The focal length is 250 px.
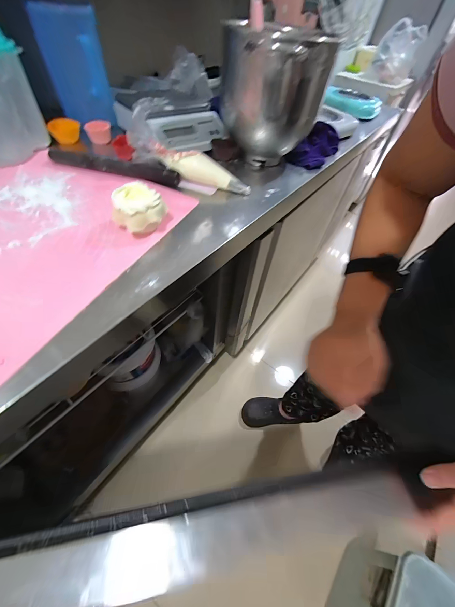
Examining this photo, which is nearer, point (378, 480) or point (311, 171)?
point (378, 480)

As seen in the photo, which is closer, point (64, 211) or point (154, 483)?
point (64, 211)

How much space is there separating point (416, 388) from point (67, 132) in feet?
3.10

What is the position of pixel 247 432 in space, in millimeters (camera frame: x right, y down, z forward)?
(82, 534, 1023)

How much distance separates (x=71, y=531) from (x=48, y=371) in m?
0.15

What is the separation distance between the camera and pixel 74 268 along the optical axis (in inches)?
13.51

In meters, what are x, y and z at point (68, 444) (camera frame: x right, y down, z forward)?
(-0.379, 0.336, 0.586)

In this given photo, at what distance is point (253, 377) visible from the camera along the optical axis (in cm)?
117.4

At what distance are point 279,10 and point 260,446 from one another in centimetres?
136.6

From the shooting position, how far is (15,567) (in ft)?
0.69

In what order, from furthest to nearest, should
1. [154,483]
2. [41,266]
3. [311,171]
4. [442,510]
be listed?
[154,483] → [311,171] → [41,266] → [442,510]

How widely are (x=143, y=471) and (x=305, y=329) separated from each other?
38.85 inches

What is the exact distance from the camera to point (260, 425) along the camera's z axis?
38.59 inches

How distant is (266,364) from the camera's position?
47.83 inches

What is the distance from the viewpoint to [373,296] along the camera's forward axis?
331 millimetres

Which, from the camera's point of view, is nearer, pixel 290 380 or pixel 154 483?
pixel 154 483

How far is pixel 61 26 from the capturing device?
0.48 metres

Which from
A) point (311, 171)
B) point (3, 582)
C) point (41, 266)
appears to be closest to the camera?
point (3, 582)

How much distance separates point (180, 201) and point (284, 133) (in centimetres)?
27.2

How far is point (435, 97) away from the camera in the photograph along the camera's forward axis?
0.21m

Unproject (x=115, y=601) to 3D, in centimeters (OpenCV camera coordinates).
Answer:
(-9.3, 24.5, 20.3)

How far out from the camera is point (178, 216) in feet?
1.42

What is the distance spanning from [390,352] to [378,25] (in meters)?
2.02
